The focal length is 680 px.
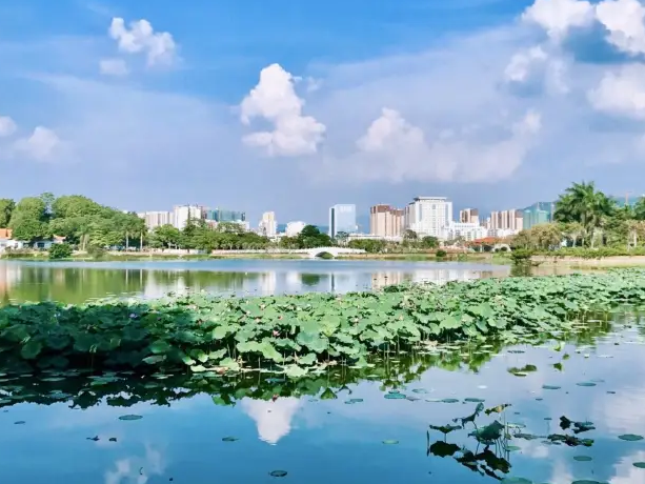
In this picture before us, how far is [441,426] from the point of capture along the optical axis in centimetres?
567

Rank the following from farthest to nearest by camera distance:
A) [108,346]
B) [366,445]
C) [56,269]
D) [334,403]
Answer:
1. [56,269]
2. [108,346]
3. [334,403]
4. [366,445]

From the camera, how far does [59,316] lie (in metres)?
9.79

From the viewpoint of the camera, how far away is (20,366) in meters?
8.27

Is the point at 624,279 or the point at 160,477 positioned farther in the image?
the point at 624,279

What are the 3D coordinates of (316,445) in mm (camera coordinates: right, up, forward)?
(-44, -1565, 5289)

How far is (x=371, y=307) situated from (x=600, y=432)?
5.28m

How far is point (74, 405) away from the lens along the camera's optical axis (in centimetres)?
664

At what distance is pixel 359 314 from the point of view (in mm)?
9778

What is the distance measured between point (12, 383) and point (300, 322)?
320 cm

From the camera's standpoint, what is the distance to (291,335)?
28.5 feet

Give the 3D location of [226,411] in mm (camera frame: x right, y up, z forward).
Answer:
(-873, -1563, 6390)

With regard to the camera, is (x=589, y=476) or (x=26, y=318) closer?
(x=589, y=476)

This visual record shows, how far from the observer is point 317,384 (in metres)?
7.48

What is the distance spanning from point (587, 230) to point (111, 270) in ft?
130

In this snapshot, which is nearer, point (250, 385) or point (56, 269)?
point (250, 385)

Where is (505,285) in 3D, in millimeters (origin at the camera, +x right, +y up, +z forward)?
(4787, -1145, 17553)

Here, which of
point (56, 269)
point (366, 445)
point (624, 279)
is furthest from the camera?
point (56, 269)

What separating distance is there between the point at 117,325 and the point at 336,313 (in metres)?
2.88

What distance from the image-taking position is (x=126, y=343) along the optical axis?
26.6 feet

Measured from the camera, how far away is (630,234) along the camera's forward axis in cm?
5758

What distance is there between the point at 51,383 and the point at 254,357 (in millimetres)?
2243

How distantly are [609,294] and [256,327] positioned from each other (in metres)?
12.2
